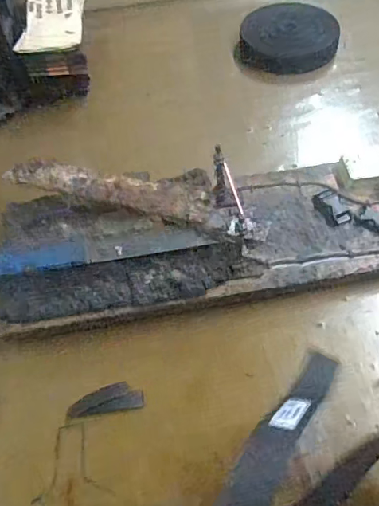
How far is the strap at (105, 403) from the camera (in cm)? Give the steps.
Endpoints: (68, 408), (144, 396)
Actual span: about 6.9 cm
Apparent span = sqrt((144 - 68)^2 + (408 - 396)^2) = 77 px
Focal length: about 480 px
Depth = focal length * actual span / apparent span = 480 * 6.9 / 77 = 43.0 cm
